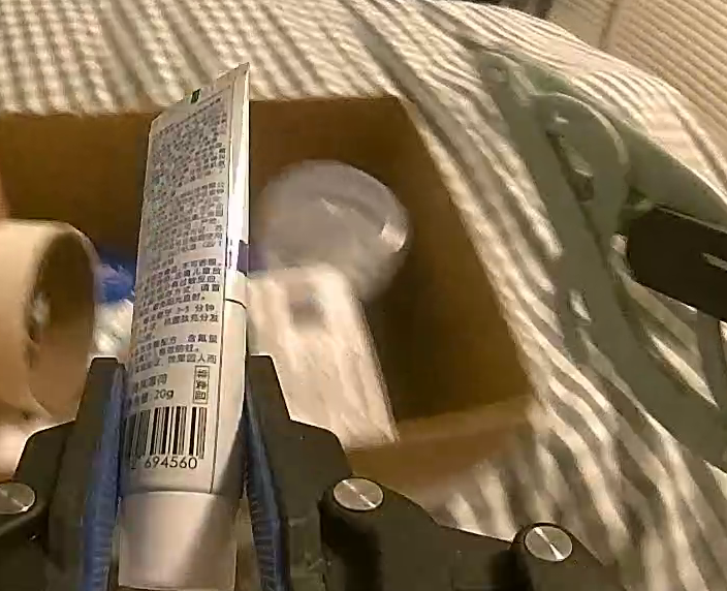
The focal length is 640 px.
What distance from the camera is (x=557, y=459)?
11.91 inches

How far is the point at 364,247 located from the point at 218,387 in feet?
0.56

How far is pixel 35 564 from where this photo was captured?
0.07 metres

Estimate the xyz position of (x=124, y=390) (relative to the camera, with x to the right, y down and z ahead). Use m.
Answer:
(-0.041, 0.017, 0.106)

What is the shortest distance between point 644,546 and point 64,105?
0.45 m

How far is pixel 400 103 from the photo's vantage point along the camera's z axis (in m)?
0.31

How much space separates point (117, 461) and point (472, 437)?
0.14 m

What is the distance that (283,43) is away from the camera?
0.51 meters

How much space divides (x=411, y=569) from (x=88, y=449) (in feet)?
0.16

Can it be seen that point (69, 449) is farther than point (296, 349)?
No

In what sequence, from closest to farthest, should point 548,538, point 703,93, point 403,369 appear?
point 548,538 → point 403,369 → point 703,93

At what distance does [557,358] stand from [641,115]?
249mm

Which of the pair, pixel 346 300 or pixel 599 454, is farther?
pixel 599 454

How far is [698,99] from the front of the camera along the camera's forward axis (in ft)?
7.00

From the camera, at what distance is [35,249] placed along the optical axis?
0.22m

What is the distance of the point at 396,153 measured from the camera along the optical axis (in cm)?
32.1

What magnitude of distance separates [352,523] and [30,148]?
10.52 inches

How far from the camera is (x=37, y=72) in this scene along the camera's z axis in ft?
1.38

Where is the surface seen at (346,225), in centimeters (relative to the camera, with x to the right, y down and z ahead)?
(-0.7, -2.9, 27.0)

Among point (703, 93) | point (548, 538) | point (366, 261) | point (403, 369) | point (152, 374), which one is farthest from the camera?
point (703, 93)

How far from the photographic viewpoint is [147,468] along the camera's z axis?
0.321 ft

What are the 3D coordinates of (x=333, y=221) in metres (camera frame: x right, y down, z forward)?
(-0.013, -0.031, 0.269)

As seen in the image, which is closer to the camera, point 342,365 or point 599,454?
point 342,365
